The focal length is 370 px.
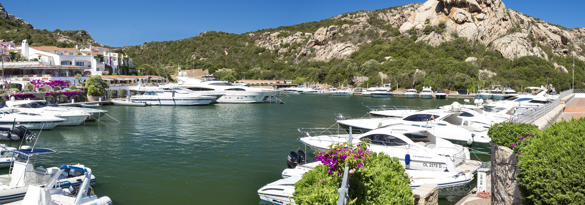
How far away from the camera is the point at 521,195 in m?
7.75

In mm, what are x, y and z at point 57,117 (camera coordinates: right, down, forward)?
(-18494, 1201, 28239)

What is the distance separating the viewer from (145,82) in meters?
67.3

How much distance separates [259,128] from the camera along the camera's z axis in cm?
2988

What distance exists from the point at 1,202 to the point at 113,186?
11.5ft

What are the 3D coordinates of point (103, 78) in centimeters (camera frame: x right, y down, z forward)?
(-2818, -356, 5362)

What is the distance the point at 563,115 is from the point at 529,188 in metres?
14.6

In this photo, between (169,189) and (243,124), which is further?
(243,124)

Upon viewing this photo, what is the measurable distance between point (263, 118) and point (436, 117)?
59.7 feet

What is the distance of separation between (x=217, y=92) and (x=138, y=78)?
1986 centimetres

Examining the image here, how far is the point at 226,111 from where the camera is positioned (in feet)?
145

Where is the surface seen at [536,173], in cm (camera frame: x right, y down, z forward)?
(421, 121, 662)

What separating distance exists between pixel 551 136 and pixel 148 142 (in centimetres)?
2147

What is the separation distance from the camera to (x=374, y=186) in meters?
6.79

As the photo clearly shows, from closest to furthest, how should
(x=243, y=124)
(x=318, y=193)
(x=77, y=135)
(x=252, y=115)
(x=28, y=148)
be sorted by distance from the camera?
(x=318, y=193), (x=28, y=148), (x=77, y=135), (x=243, y=124), (x=252, y=115)

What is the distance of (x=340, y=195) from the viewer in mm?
4011

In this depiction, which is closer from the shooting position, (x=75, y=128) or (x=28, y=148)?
(x=28, y=148)

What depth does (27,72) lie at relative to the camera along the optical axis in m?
50.2

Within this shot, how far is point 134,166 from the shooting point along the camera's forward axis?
1698cm

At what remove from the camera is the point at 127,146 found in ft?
71.3

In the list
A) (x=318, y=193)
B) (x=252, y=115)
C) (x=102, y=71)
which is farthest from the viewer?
(x=102, y=71)

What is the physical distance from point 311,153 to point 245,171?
375cm

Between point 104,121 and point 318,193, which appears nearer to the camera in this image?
point 318,193
